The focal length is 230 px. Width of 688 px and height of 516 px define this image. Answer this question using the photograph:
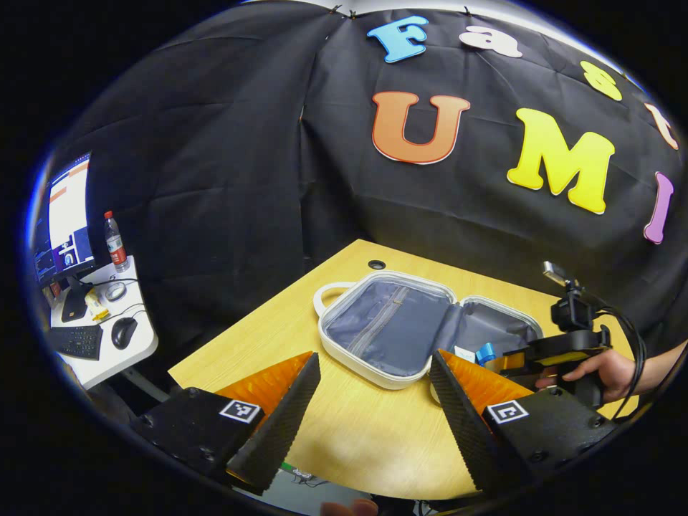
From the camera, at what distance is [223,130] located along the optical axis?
528 mm

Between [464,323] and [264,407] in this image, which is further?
[464,323]

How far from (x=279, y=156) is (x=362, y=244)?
17.58 inches

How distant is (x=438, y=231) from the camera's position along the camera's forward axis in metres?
0.640

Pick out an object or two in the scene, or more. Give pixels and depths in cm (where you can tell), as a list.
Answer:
- water bottle (114, 242)
- monitor (64, 218)
- wooden table (347, 437)
- white suitcase (362, 367): 28.0 cm
- white desk (132, 351)

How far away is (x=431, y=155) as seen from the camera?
0.556m

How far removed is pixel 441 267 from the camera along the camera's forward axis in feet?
2.140

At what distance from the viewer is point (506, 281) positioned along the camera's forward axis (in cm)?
58.3

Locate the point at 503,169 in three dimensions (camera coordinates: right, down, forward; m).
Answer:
(0.422, -0.283, 0.463)

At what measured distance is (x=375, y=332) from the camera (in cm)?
35.4

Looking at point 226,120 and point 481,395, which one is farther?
point 226,120

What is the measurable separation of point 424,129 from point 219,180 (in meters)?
0.638

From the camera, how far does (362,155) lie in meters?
0.651

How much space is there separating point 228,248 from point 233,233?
0.199ft

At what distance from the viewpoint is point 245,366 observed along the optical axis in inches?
12.03

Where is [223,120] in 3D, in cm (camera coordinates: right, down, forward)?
(-40.5, -47.8, 50.9)

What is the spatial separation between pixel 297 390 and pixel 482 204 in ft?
2.142
